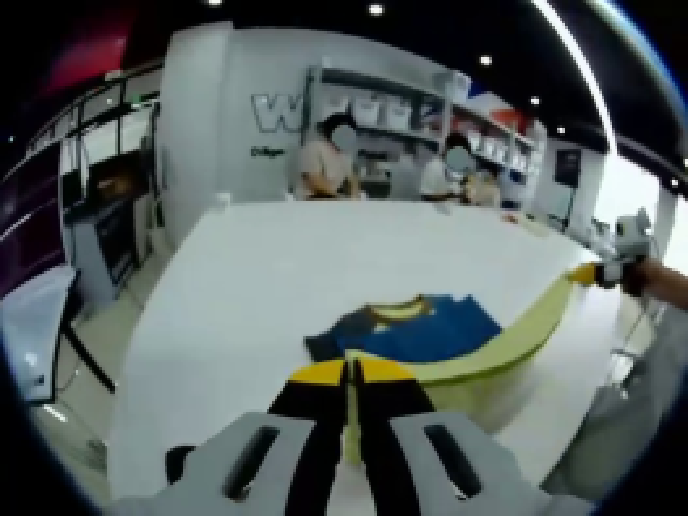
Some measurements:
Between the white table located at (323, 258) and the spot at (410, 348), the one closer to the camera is the spot at (410, 348).
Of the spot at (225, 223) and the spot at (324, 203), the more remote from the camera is the spot at (324, 203).
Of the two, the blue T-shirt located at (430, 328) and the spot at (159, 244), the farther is the spot at (159, 244).
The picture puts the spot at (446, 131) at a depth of 86 inches.
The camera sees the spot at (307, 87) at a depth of 81 inches.
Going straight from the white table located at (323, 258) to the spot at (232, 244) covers 11 inches.
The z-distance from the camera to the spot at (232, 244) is 24 inches.
